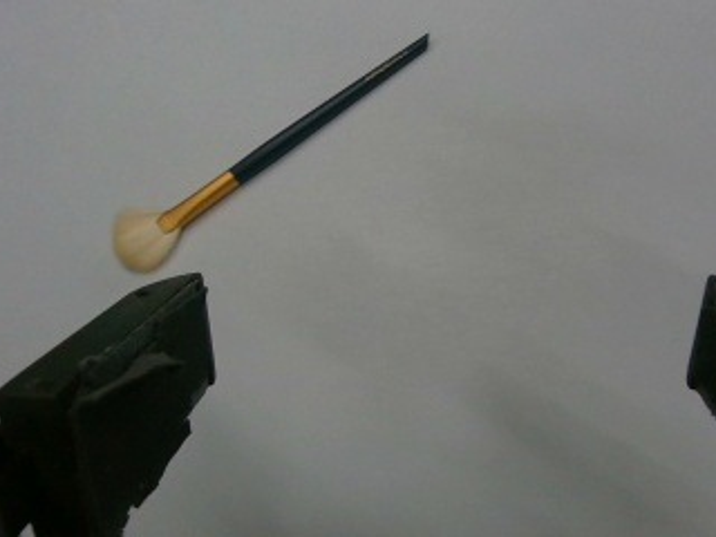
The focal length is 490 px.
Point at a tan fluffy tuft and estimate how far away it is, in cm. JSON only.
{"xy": [144, 245], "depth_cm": 20.0}
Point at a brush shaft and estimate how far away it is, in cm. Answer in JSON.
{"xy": [262, 157], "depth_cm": 20.6}
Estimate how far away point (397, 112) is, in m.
0.21
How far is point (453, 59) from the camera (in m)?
0.22
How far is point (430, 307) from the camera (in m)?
0.17
